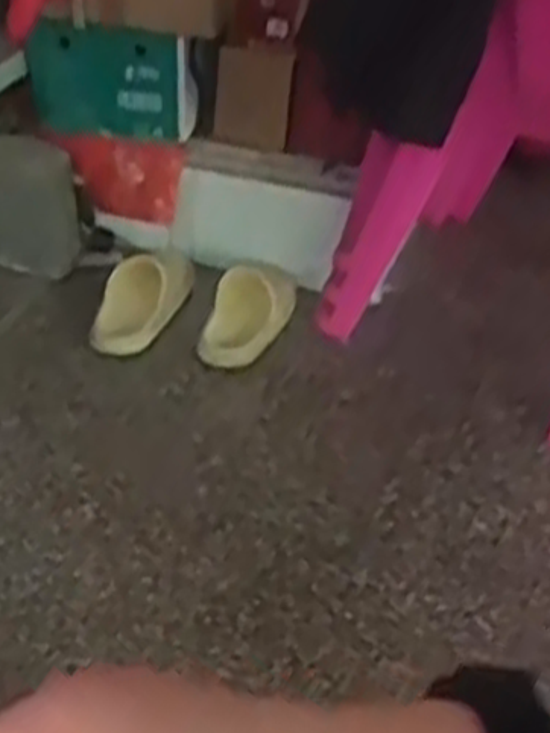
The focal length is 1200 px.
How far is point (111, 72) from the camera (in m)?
1.66
